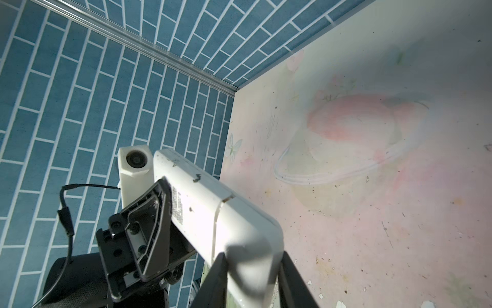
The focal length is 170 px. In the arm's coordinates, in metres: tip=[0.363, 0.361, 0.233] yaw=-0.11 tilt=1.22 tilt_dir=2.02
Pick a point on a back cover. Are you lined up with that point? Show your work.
Back cover: pixel (244, 223)
Where the gripper would land if lowered vertically: (248, 260)
Error right in the image ≈ 0.015 m (measured parallel to the ground, though from here the point appears left of the landing spot)
Error up in the image ≈ 0.016 m
Image right, in the arm's axes = (cos(yaw), sin(yaw)) = (cos(-0.11), sin(-0.11)) = (0.994, -0.110)
Image up, in the arm's axes = (-sin(yaw), cos(yaw)) = (0.110, 0.994)
Move = error right · image right + error up · image up = 0.015 · (0.994, -0.110) + 0.016 · (0.110, 0.994) = (0.017, 0.014) m
New position = tip + move = (0.363, 0.361) + (0.017, 0.014) = (0.380, 0.375) m
Distance to move = √(0.017² + 0.014²) = 0.022 m
Lined up (within 0.02 m)? 0.022 ≥ 0.02, so no
